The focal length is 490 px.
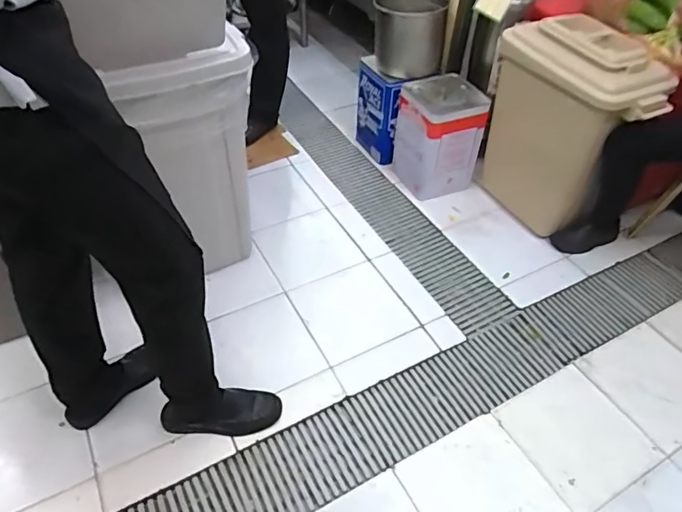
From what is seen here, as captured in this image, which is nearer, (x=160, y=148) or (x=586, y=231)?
(x=160, y=148)

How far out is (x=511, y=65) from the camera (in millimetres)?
1403

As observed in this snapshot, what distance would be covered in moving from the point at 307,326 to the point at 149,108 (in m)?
0.730

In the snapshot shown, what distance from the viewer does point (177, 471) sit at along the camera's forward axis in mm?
1142

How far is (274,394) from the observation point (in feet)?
4.186

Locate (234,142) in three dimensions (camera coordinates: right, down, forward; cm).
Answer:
(-29.3, -31.1, 135.2)

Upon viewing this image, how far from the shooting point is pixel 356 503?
1.099 m

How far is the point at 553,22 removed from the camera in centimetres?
127.3

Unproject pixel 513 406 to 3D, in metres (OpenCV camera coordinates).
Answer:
(0.439, 0.383, 1.244)

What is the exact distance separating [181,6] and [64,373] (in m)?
0.854

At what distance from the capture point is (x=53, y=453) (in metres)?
1.175

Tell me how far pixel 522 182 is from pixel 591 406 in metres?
0.801

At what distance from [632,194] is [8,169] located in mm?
1566

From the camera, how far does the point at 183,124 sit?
1.137 meters

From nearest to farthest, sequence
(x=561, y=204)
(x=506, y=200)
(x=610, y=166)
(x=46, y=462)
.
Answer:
(x=46, y=462) < (x=610, y=166) < (x=561, y=204) < (x=506, y=200)

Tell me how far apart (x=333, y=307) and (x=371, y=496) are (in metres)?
0.565

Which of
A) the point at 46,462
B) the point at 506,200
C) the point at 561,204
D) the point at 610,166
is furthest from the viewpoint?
the point at 506,200

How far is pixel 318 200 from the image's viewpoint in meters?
1.833

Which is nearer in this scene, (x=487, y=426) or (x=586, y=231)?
(x=487, y=426)

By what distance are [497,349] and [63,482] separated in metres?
1.131

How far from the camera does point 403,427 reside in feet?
3.999

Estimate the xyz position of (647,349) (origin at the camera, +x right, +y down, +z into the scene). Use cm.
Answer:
(84.3, 25.6, 134.7)

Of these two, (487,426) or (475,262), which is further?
(475,262)
